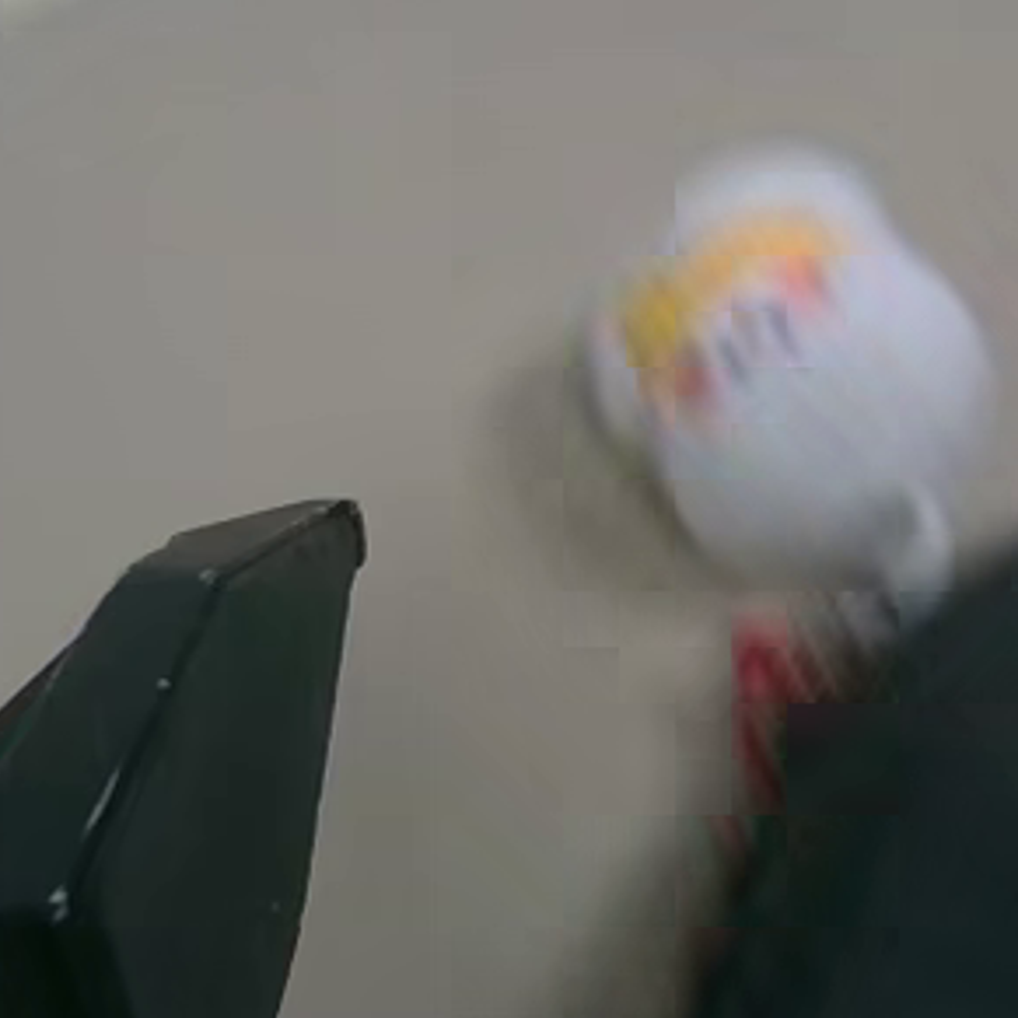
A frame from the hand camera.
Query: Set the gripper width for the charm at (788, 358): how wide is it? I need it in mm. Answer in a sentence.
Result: Edge to edge, the charm at (788, 358) spans 59 mm.
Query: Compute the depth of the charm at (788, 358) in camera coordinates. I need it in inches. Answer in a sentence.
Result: The camera sees the charm at (788, 358) at a depth of 8.3 in.
